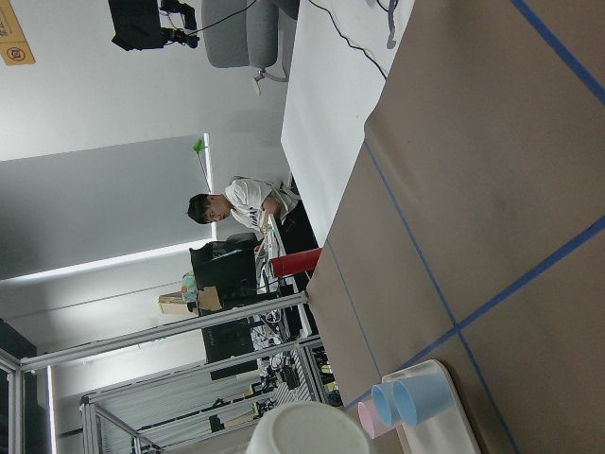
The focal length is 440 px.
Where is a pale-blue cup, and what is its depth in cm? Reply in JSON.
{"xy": [423, 396], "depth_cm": 70.4}
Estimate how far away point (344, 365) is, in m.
1.28
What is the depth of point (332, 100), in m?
1.25
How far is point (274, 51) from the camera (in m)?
2.62
